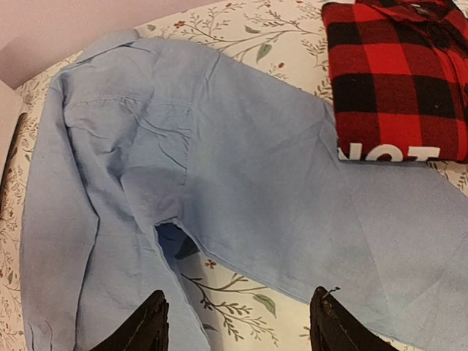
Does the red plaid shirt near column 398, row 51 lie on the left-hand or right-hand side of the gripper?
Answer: right
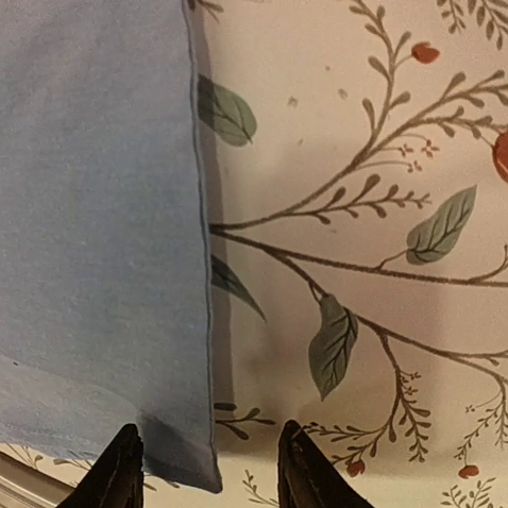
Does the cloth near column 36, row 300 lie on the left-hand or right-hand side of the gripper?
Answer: left
